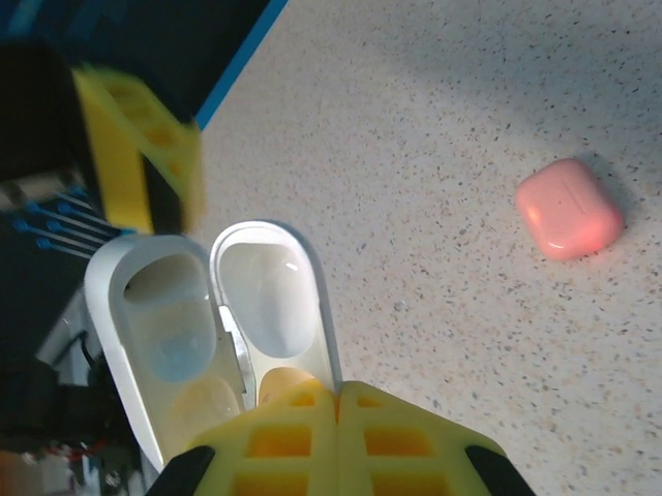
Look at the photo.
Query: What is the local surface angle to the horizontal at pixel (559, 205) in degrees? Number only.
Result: 2
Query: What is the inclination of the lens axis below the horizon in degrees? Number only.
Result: 45
